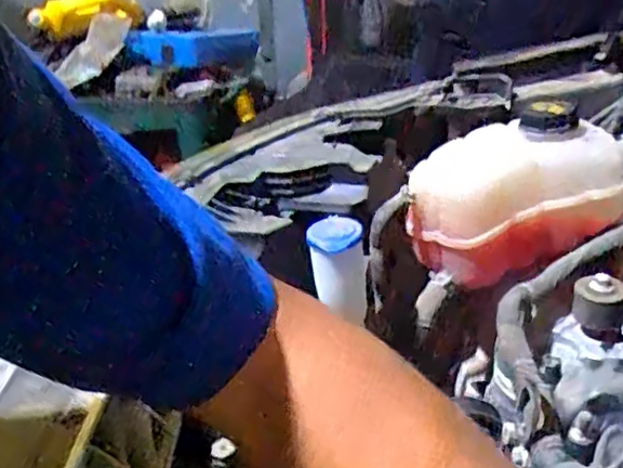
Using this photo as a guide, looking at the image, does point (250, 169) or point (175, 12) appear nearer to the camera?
point (250, 169)

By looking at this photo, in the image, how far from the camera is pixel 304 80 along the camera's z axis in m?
1.816

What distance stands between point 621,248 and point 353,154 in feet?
0.969

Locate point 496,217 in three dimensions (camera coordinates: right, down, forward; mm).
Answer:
(196, -18, 730)

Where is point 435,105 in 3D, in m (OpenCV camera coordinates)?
(0.155, -0.161, 0.869)

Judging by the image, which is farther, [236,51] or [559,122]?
[236,51]

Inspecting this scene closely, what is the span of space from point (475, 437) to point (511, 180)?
1.534ft

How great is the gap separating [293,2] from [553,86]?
1.022 m

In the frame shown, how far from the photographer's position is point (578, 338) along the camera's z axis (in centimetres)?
66.0

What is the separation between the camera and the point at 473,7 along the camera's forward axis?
128.6 cm

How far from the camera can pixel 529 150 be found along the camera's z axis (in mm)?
727

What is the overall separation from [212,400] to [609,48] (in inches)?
27.41

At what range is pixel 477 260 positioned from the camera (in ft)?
2.367

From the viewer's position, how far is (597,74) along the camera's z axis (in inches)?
32.87

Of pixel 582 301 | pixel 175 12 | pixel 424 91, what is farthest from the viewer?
pixel 175 12

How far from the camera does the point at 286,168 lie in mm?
734

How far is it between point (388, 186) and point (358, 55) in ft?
3.507

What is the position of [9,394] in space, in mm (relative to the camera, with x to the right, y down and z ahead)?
(-183, 97, 428)

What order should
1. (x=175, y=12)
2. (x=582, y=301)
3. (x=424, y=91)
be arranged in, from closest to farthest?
(x=582, y=301), (x=424, y=91), (x=175, y=12)

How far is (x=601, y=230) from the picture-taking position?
2.335 ft

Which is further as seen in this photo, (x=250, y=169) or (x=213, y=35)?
(x=213, y=35)

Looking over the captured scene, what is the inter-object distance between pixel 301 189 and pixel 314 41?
1.110 metres

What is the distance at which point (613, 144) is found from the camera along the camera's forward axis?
2.322 ft
